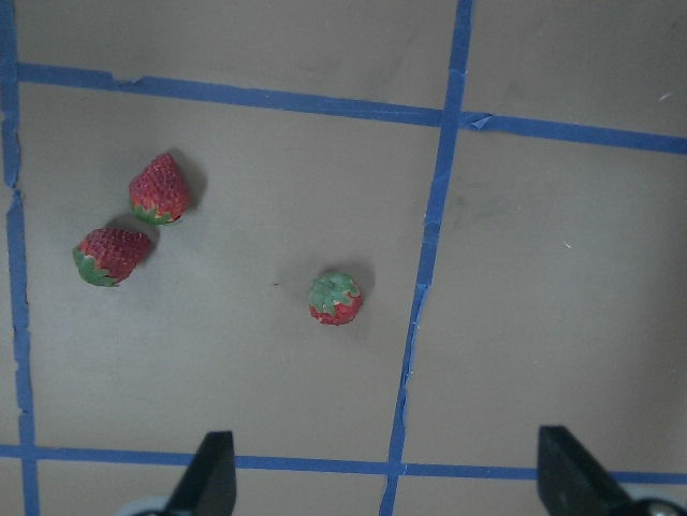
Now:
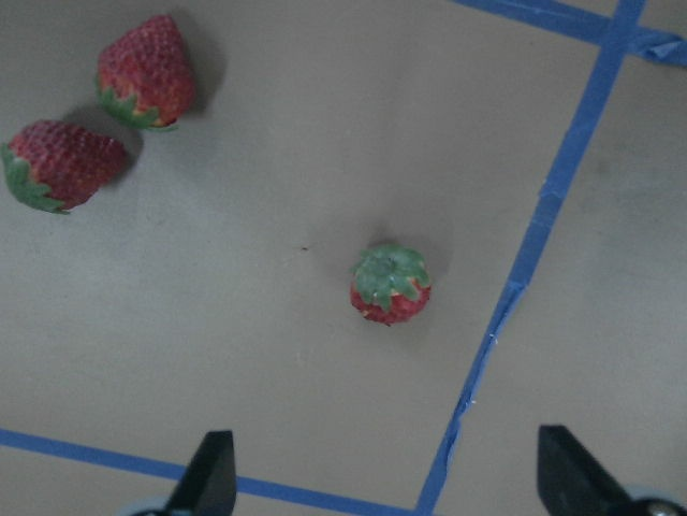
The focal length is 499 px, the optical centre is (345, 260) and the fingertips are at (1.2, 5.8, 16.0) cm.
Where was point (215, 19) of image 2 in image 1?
[196, 150]
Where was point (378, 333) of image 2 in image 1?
[336, 334]
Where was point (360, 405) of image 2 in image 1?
[332, 388]
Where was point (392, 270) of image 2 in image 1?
[332, 288]
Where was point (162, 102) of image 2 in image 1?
[172, 208]
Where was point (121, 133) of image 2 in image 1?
[145, 229]
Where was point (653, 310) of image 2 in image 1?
[519, 288]
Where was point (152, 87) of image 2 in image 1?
[165, 200]
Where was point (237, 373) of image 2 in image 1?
[243, 379]
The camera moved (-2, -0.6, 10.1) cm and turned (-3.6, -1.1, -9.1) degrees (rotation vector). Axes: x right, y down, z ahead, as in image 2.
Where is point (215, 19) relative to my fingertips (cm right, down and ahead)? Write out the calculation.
Same point in image 1: (196, 150)
Lens distortion: small
With the camera's turn undone = (196, 150) rotated by (3.6, 1.1, 9.1) degrees = (226, 96)
Shift in y = 96 − 19 = 77 px
Pixels from centre = 96 − 260 = -164 px
Depth = (focal length × move down − pixels from centre × move ahead) ÷ shift = (499 × (-0.6) − (-164) × 10.1) ÷ 77 = (-299.4 − (-1656.4)) ÷ 77 = 1357 ÷ 77 = 17.6 cm
Right of the camera = (x − centre x) × depth ÷ focal length = (215 − 345) × 17.6 ÷ 499 = -4.6 cm
Down from the camera = (y − centre y) × depth ÷ focal length = (19 − 260) × 17.6 ÷ 499 = -8.5 cm
From the fingertips = (right, down, depth) − fingertips = (-4.6, -8.5, 17.6) − (1.2, 5.8, 16.0) = (-5.8, -14.3, 1.6) cm
Between the fingers? no
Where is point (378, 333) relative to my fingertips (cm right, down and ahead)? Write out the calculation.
Same point in image 1: (336, 334)
Lens distortion: small
With the camera's turn undone = (336, 334) rotated by (3.6, 1.1, 9.1) degrees = (337, 301)
Shift in x = 337 − 378 = -41 px
Pixels from centre = 337 − 345 = -8 px
Depth = (focal length × move right − pixels from centre × move ahead) ÷ shift = (499 × (-2) − (-8) × 10.1) ÷ (-41) = (-998 − (-80.8)) ÷ (-41) = -917.2 ÷ (-41) = 22.4 cm
Right of the camera = (x − centre x) × depth ÷ focal length = (378 − 345) × 22.4 ÷ 499 = 1.5 cm
Down from the camera = (y − centre y) × depth ÷ focal length = (333 − 260) × 22.4 ÷ 499 = 3.3 cm
From the fingertips = (right, down, depth) − fingertips = (1.5, 3.3, 22.4) − (1.2, 5.8, 16.0) = (0.3, -2.5, 6.4) cm
Between the fingers? no
